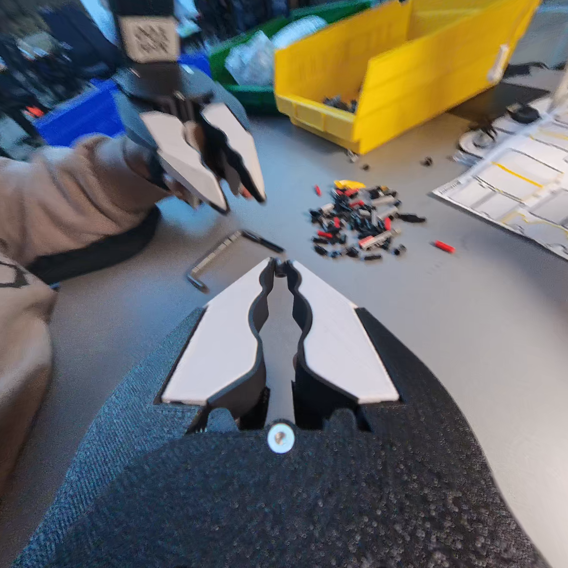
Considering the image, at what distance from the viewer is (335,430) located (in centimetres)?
5.6

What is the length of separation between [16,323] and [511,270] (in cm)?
43.3

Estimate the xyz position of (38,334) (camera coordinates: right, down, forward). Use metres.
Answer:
(-0.239, 0.049, 0.232)

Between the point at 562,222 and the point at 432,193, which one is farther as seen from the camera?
the point at 432,193

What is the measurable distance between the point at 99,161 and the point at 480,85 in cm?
52.3

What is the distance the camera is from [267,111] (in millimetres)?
476

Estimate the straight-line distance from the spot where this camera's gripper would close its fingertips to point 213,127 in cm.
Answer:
12.8

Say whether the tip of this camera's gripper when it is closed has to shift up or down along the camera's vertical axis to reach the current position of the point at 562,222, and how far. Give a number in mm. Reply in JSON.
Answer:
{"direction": "up", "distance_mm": 37}

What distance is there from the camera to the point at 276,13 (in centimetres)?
265.8

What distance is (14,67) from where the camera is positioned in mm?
3025

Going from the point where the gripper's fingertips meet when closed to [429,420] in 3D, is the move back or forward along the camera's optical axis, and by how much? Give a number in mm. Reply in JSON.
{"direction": "back", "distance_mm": 94}

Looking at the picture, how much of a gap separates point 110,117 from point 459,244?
67.4cm

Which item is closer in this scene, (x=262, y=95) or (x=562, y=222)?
(x=562, y=222)

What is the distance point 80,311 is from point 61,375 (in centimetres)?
7.2

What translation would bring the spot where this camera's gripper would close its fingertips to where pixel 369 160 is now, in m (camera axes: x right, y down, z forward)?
(0.114, -0.152, 0.167)

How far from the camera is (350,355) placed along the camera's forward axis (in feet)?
0.247

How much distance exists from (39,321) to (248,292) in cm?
28.3

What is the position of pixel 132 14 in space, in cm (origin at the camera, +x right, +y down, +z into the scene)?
(-10.7, -19.1, 16.9)

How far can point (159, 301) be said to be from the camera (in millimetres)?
245

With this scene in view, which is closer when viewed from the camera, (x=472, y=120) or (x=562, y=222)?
(x=562, y=222)

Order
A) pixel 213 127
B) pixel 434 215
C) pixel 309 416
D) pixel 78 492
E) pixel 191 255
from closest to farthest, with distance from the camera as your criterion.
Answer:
pixel 78 492 → pixel 309 416 → pixel 213 127 → pixel 434 215 → pixel 191 255

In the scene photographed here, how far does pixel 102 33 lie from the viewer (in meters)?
1.986

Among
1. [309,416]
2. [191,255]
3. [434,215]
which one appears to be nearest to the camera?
[309,416]

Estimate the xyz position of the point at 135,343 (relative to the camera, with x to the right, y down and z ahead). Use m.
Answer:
(-0.137, 0.055, 0.220)

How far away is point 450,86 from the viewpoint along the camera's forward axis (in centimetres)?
32.0

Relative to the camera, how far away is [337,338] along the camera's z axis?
0.266 feet

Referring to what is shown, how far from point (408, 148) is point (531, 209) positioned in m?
0.163
